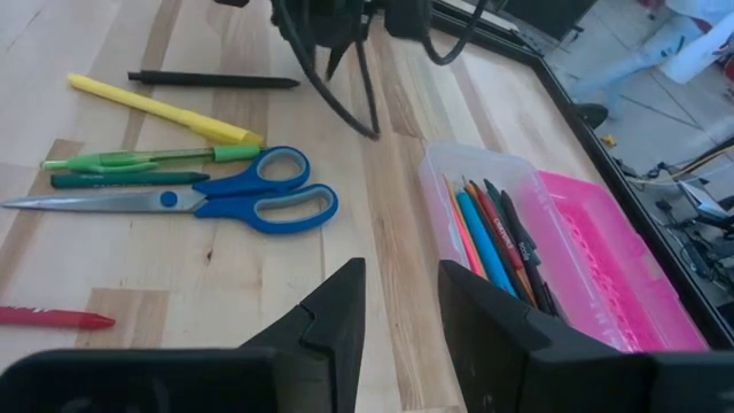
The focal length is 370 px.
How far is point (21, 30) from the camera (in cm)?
27.4
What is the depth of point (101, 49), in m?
0.295
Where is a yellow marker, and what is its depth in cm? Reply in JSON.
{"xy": [161, 109], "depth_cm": 27.6}
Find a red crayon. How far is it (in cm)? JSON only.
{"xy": [47, 318], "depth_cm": 17.9}
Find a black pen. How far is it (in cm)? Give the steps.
Location: (212, 79)
Endpoints: (128, 76), (298, 84)
Apparent size = √((298 - 128)² + (84 - 76)²) = 170 px
Real size ≈ 14.2 cm
Distance from the camera = focal length · real size / apparent size = 370 · 14.2 / 170 = 30.9 cm
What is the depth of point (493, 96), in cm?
55.2
